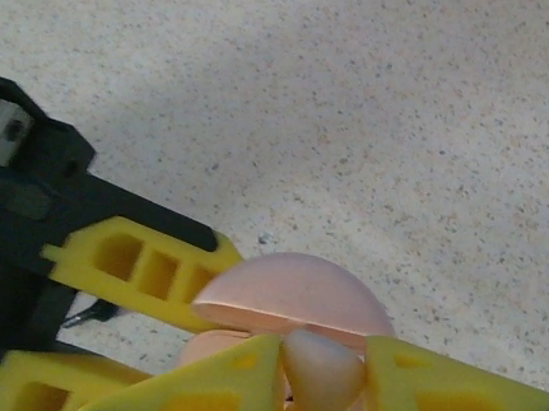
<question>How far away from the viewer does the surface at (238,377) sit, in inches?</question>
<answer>3.0 in</answer>
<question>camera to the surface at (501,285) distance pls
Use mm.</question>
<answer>267 mm</answer>
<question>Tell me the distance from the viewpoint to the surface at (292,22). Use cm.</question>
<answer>38.5 cm</answer>
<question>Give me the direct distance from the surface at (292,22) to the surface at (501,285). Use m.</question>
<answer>0.249 m</answer>
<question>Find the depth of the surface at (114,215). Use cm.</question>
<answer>12.4 cm</answer>
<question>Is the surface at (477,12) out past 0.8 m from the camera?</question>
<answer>no</answer>
